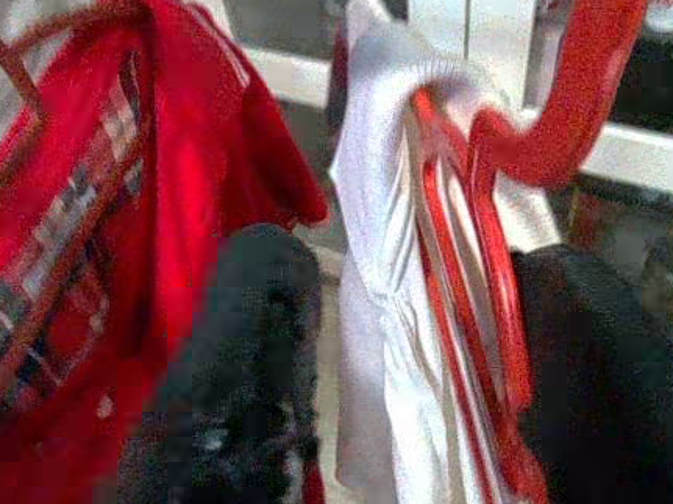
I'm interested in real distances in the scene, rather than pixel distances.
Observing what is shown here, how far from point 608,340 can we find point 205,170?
0.978 feet

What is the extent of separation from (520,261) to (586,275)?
15 mm

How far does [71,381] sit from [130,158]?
0.124m

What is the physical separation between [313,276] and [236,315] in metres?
0.022

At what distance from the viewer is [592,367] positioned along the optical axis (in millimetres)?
71

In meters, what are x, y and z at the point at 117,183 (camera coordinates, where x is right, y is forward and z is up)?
(-0.111, 0.327, 0.035)

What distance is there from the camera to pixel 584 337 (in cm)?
7.3

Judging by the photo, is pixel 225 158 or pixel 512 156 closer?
pixel 512 156

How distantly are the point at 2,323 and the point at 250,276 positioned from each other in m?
0.261

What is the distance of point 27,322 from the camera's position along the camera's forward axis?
308mm

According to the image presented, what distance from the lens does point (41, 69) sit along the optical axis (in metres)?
0.282

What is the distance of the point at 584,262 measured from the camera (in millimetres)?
82

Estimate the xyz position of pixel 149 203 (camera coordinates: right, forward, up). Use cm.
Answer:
(-10.2, 35.1, 2.7)

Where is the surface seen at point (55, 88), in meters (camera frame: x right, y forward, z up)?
(-0.127, 0.287, 0.074)

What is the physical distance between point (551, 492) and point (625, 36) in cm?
5.5

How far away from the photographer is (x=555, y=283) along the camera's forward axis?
0.266 ft

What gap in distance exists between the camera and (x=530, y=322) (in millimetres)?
88

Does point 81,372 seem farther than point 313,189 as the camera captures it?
No

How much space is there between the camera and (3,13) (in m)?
0.337

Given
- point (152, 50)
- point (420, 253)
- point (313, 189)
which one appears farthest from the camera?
point (313, 189)

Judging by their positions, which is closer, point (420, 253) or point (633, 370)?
point (633, 370)

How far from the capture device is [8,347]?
302 millimetres

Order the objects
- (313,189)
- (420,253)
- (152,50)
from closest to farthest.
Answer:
(420,253) < (152,50) < (313,189)
